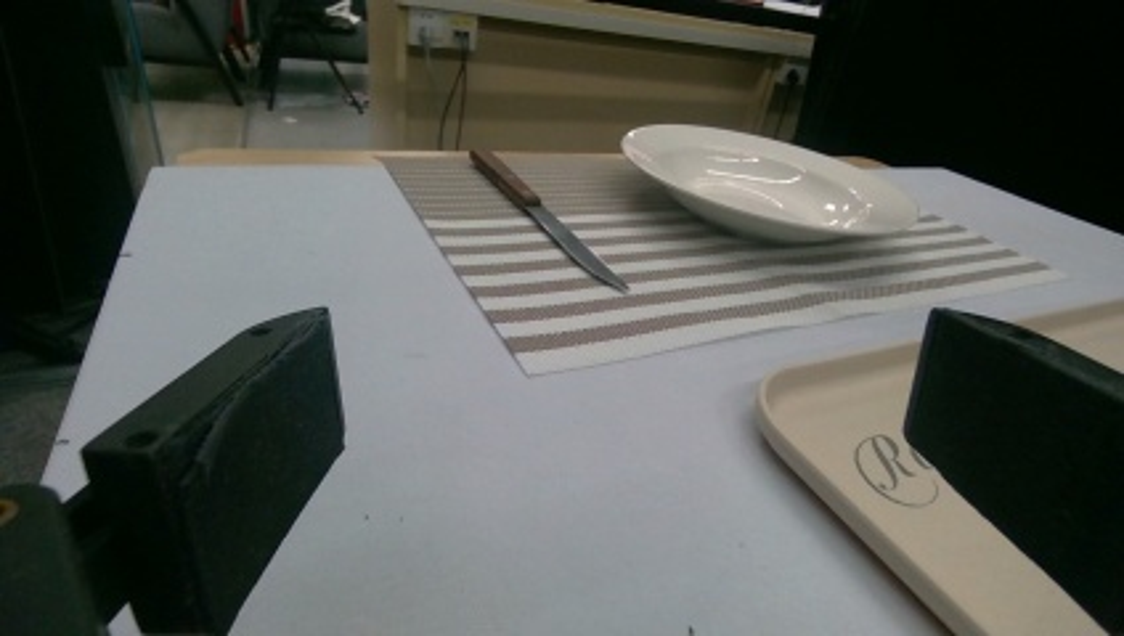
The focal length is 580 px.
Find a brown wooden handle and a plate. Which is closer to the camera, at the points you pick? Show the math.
Brown wooden handle: at (494, 168), depth ≈ 41.3 cm
Plate: at (762, 186), depth ≈ 47.6 cm
Comparison: 41.3 < 47.6
Closer to the camera: brown wooden handle
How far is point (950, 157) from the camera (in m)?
1.153
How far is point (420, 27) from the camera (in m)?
1.429
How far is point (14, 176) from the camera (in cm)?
100.6
